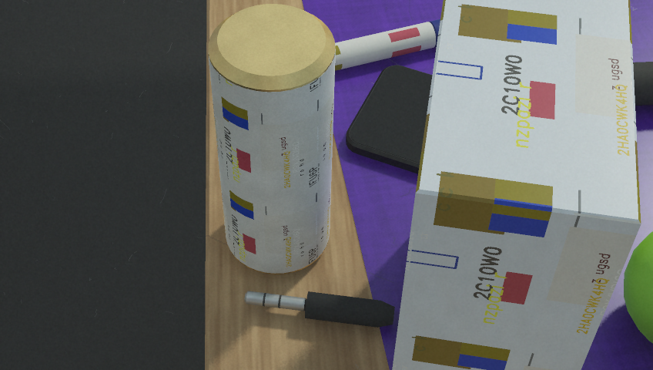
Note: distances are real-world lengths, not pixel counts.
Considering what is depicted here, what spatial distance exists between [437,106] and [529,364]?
0.091 meters

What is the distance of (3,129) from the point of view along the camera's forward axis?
1863 millimetres

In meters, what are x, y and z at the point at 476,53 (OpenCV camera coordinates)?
(0.044, -0.039, 0.294)

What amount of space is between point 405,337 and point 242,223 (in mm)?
175

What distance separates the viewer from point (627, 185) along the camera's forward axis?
0.261m

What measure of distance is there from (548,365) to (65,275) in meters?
1.433

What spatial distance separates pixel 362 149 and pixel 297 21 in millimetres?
139

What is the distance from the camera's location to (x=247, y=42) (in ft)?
1.347

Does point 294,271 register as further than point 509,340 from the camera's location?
Yes

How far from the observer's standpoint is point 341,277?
0.499 meters

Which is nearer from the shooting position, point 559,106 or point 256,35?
point 559,106

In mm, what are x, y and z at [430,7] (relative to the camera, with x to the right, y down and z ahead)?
(66, -113, 636)

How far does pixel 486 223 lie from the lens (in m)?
0.264

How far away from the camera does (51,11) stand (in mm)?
2086

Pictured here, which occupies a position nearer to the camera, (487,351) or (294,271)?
(487,351)

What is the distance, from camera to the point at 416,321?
0.998ft

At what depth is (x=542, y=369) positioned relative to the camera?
1.025ft
